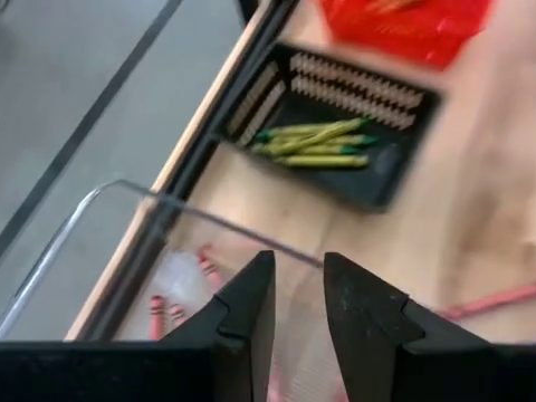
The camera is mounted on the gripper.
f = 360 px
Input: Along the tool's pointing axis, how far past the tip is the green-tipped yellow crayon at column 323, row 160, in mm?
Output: 214
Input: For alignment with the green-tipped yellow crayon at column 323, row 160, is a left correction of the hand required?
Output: No
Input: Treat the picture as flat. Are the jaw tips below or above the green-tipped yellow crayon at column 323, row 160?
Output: Below
